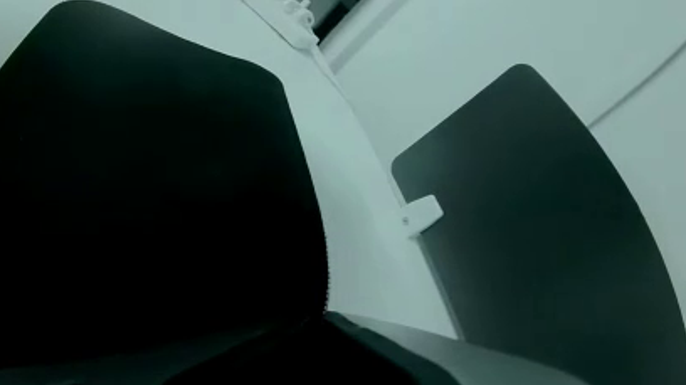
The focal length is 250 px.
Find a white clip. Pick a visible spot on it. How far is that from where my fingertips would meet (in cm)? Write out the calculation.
Where the fingertips would meet: pixel (301, 305), depth ≈ 10.7 cm
White clip: pixel (424, 212), depth ≈ 31.7 cm
Forward = object depth − fingertip depth = 31.7 − 10.7 = 21.0 cm
Right of the fingertips ≈ 14.8 cm
Down from the fingertips ≈ -1.8 cm
Distance = √(forward² + right² + down²) = √(21.0² + 14.8² + (-1.8)²) = 25.8 cm
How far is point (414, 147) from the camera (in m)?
0.35
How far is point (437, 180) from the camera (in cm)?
31.6
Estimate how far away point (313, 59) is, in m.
0.49
